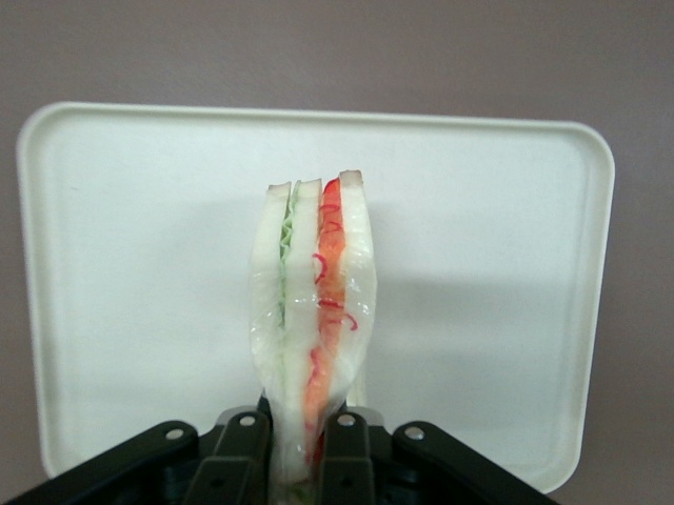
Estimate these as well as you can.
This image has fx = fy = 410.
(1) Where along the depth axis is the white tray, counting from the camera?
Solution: 0.277 m
